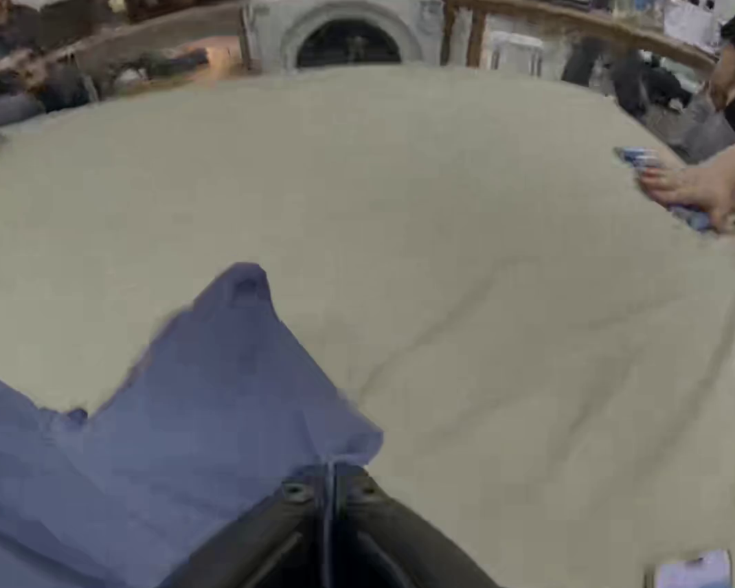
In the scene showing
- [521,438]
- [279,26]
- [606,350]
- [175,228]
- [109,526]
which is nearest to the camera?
[109,526]

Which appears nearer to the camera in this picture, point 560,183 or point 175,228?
point 175,228

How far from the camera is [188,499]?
0.177 meters

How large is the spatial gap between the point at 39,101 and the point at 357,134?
5.262ft

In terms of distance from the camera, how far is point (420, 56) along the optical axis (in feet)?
3.602

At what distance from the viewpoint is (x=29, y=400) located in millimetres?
214

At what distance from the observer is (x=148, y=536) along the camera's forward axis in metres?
0.159

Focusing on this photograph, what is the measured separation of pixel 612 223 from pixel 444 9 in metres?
0.993

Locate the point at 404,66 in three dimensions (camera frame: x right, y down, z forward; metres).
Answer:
(0.098, -0.536, 0.827)

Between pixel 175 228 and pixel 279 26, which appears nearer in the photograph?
pixel 175 228

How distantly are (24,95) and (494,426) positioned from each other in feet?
6.348

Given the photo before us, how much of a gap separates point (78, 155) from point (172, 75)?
129.8cm

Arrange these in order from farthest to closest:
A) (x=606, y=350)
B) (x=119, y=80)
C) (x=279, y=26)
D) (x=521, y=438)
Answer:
(x=119, y=80) → (x=279, y=26) → (x=606, y=350) → (x=521, y=438)

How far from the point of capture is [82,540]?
0.148m

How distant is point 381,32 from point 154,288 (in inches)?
44.25

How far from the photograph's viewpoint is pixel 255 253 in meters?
0.334

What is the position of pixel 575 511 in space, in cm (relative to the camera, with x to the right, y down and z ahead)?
(12.4, 12.3, 18.5)

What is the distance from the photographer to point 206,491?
0.592ft

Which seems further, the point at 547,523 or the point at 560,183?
the point at 560,183

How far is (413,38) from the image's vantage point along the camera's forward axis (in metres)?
1.050

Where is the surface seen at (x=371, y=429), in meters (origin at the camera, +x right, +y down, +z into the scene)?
(0.003, 0.079, 0.218)

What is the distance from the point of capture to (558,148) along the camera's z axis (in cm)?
51.0

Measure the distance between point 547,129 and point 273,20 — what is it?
3.039 ft
